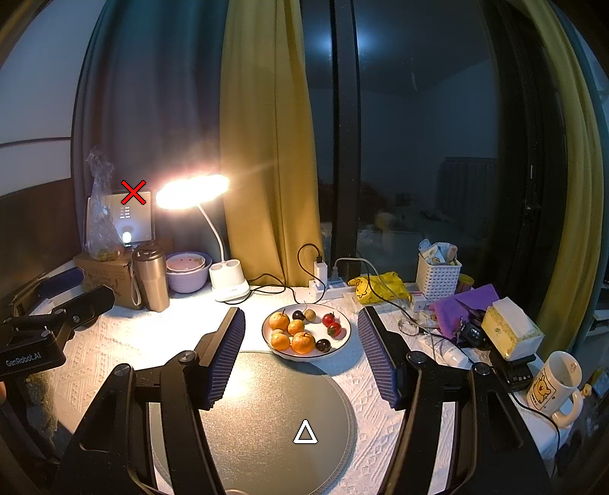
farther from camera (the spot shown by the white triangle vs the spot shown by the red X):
the spot shown by the red X
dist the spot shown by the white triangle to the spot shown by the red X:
0.745 metres
